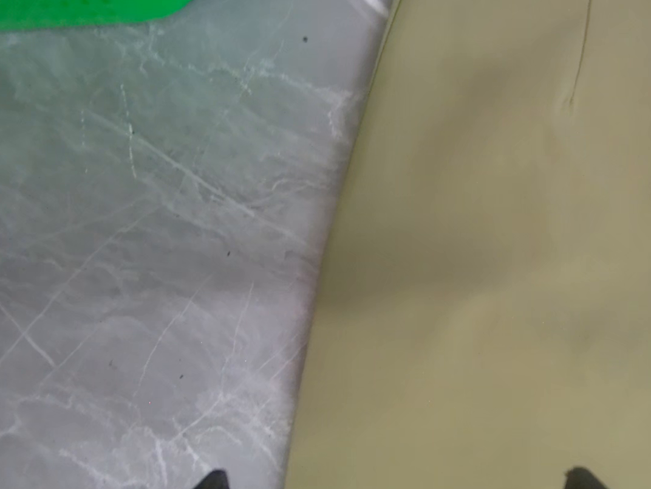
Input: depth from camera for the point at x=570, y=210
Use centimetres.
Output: 18.9 centimetres
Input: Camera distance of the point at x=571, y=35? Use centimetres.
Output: 19.5 centimetres
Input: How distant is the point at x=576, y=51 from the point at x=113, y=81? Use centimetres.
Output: 22.7 centimetres
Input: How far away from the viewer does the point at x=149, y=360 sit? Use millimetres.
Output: 206 millimetres
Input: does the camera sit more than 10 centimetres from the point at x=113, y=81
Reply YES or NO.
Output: YES
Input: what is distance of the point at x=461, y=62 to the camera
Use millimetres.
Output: 199 millimetres
